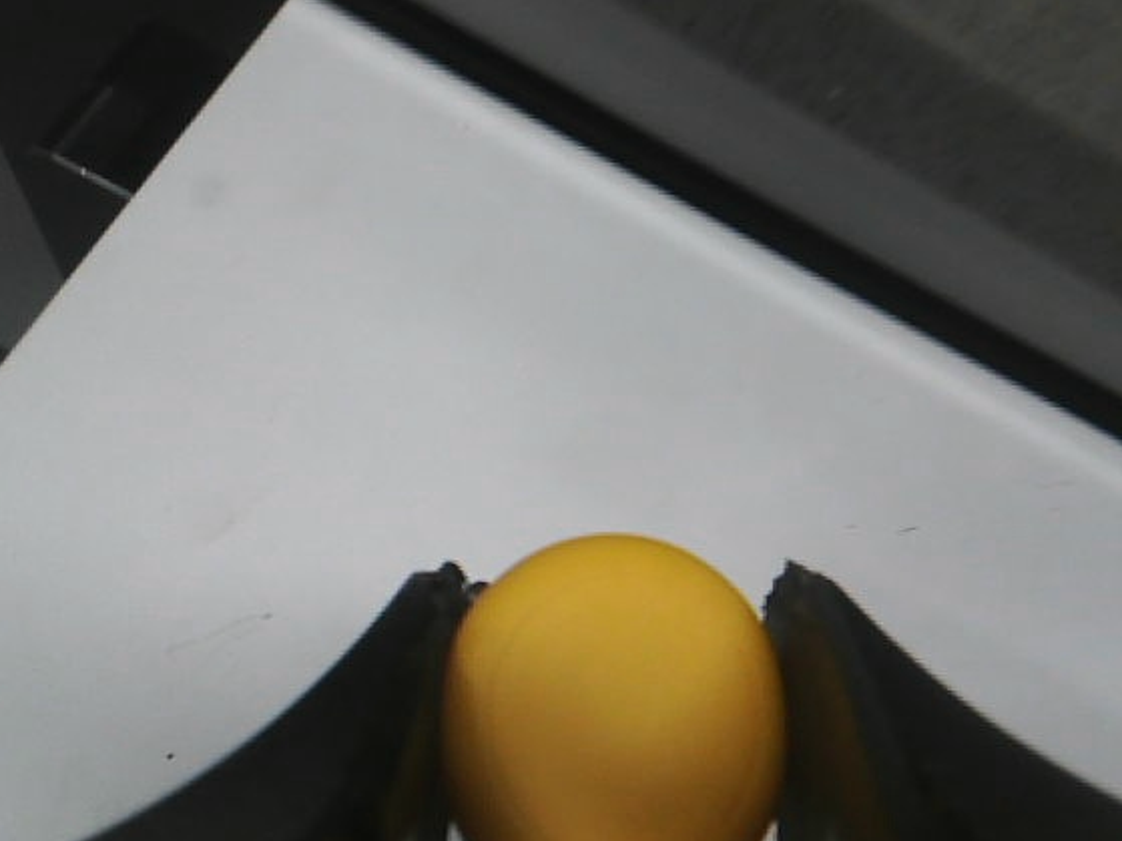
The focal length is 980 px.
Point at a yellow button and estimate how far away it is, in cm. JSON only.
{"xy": [613, 725], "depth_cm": 9.8}
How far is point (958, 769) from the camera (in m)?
0.08
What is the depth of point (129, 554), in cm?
25.0
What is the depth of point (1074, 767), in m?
0.30
